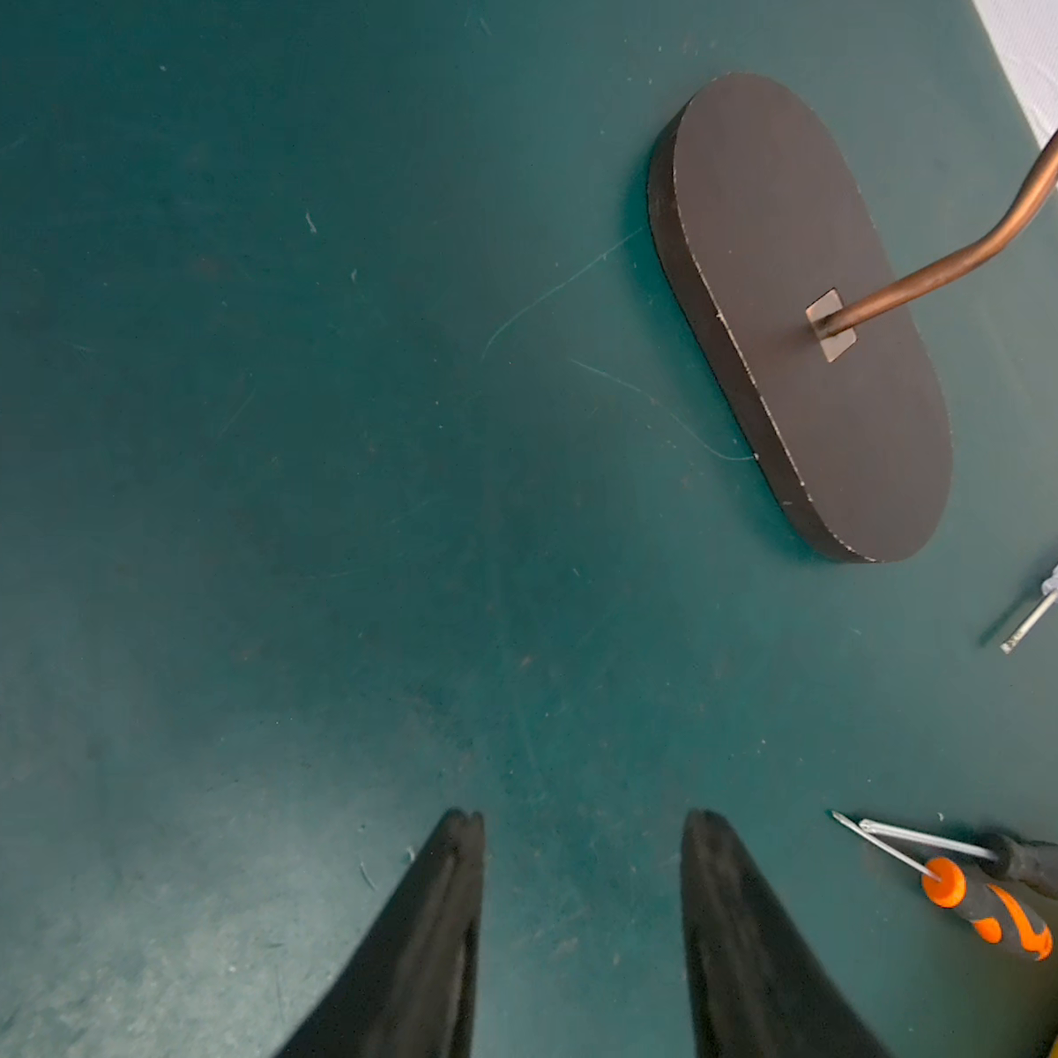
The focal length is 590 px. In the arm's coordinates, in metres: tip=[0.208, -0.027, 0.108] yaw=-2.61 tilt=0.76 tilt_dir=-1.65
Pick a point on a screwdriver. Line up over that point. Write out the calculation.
Screwdriver: at (961, 890)
Going straight down, the gripper lands at: (428, 727)
Offset right in the image ≈ 0.254 m
Offset up in the image ≈ -0.093 m
Image right, in the arm's axes = (cos(yaw), sin(yaw)) = (cos(-2.61), sin(-2.61)) = (-0.862, -0.507)
Image up, in the arm's axes = (-sin(yaw), cos(yaw)) = (0.507, -0.862)
Move = offset right × image right + offset up × image up = 0.254 × (-0.862, -0.507) + (-0.093) × (0.507, -0.862) = (-0.266, -0.049) m
Target = tip + move = (0.208, -0.027) + (-0.266, -0.049) = (-0.058, -0.076) m
Distance to move = √((-0.266)² + (-0.049)²) = 0.270 m
Lined up before the move (within 0.02 m)? 0.270 ≥ 0.02, so no
